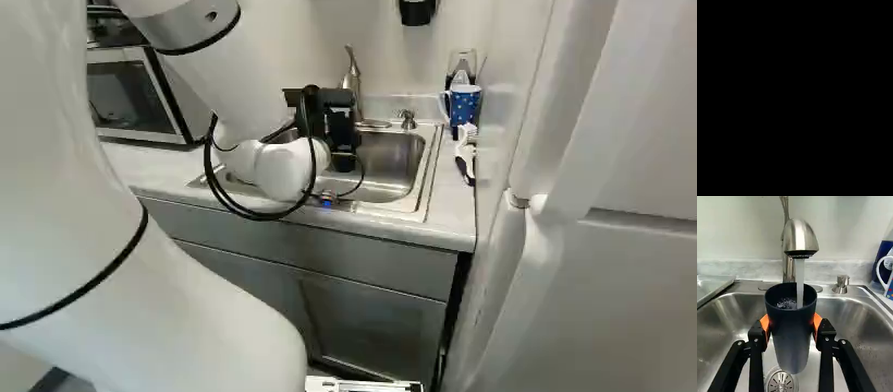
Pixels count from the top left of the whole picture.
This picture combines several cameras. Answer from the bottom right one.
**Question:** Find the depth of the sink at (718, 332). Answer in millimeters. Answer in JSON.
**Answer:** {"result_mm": 339}

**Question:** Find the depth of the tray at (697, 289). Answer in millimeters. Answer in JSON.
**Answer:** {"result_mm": 462}

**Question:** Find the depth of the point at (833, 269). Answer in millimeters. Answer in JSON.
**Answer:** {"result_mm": 429}

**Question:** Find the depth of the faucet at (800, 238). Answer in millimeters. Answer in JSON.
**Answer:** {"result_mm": 125}

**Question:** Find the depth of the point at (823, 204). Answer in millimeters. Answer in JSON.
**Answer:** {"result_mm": 345}

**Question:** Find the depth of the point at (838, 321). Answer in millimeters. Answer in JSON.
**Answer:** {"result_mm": 382}

